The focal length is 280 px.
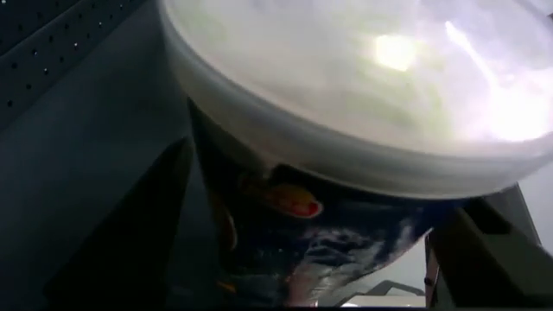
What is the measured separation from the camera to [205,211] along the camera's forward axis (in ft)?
0.785

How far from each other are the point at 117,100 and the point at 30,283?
0.185 meters

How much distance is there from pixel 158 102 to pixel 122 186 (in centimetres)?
10.9

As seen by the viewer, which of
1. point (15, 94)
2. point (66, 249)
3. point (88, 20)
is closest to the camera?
point (66, 249)

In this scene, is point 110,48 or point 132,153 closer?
point 132,153

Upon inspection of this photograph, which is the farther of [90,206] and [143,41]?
[143,41]

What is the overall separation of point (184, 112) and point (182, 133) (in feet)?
0.100

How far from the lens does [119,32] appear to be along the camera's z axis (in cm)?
38.0

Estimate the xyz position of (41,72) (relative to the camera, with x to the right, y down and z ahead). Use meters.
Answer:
(-0.239, -0.092, 0.291)

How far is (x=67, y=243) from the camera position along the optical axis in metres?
0.215

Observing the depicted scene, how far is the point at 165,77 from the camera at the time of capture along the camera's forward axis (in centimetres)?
33.6

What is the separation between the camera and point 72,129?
275 millimetres

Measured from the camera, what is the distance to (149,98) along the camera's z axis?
1.027ft

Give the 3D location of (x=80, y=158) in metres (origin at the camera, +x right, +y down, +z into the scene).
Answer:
(-0.174, -0.003, 0.256)

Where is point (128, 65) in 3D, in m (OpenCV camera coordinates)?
(-0.175, -0.117, 0.342)

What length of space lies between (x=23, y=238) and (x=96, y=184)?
0.059 metres

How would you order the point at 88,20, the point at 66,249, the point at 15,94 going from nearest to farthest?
the point at 66,249, the point at 15,94, the point at 88,20

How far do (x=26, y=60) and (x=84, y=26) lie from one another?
88 mm

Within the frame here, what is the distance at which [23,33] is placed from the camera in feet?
0.878

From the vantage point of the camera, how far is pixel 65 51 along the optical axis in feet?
1.030

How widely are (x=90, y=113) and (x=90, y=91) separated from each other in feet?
0.115

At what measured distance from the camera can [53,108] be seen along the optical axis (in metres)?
0.288

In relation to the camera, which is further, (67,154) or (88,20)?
(88,20)
